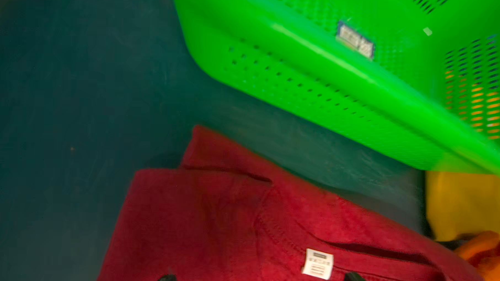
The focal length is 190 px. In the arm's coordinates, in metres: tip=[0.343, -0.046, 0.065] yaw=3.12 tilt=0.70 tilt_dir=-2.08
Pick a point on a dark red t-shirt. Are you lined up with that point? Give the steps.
Dark red t-shirt: pixel (221, 221)
Spot straight below the gripper: (241, 245)
Error right in the picture ≈ -0.013 m
Error up in the picture ≈ 0.016 m
Picture right, in the arm's axes = (cos(yaw), sin(yaw)) = (cos(3.12), sin(3.12)) = (-1.000, 0.022)
Picture up, in the arm's axes = (-sin(yaw), cos(yaw)) = (-0.022, -1.000)
Move = error right · picture right + error up · picture up = -0.013 · (-1.000, 0.022) + 0.016 · (-0.022, -1.000) = (0.013, -0.016) m
Goal = tip + move = (0.343, -0.046) + (0.013, -0.016) = (0.356, -0.062) m
Distance to move = √(0.013² + (-0.016)²) = 0.021 m
Lined up (within 0.02 m)? 0.021 ≥ 0.02, so no
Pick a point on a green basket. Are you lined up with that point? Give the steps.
Green basket: pixel (403, 86)
Spot straight below the gripper: (241, 245)
Error right in the picture ≈ 0.069 m
Error up in the picture ≈ 0.090 m
Picture right, in the arm's axes = (cos(yaw), sin(yaw)) = (cos(3.12), sin(3.12)) = (-1.000, 0.022)
Picture up, in the arm's axes = (-sin(yaw), cos(yaw)) = (-0.022, -1.000)
Move = error right · picture right + error up · picture up = 0.069 · (-1.000, 0.022) + 0.090 · (-0.022, -1.000) = (-0.071, -0.088) m
Goal = tip + move = (0.343, -0.046) + (-0.071, -0.088) = (0.272, -0.134) m
Distance to move = √((-0.071)² + (-0.088)²) = 0.113 m
Lined up (within 0.02 m)? 0.113 ≥ 0.02, so no
